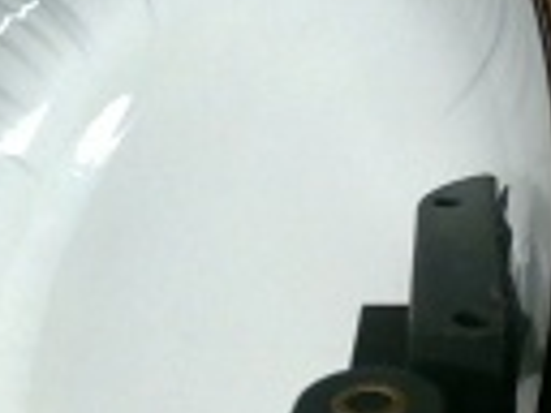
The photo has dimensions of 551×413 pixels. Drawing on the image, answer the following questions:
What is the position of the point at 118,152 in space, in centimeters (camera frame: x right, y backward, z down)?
(-3.0, -19.5, -1.1)

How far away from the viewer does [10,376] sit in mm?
194

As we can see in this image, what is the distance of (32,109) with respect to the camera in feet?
0.665

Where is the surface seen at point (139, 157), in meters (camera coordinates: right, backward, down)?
(-0.025, -0.191, -0.010)

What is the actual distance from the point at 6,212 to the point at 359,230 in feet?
0.292

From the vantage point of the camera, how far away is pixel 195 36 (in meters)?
0.184

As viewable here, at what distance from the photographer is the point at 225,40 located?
0.179m

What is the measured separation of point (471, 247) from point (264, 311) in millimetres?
71

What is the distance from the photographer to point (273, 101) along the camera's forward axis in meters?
0.170

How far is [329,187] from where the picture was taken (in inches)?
6.08

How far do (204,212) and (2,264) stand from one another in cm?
5.1

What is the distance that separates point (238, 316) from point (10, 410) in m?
0.057

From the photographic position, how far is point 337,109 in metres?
0.157

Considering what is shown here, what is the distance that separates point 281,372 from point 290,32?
2.37 inches

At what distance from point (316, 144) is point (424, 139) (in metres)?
0.029

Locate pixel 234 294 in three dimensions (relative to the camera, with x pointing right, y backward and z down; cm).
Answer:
(-0.6, -16.4, 1.5)

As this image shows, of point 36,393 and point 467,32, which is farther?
point 36,393

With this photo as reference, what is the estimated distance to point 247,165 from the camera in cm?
17.1

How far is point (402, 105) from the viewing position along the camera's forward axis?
14.2 cm
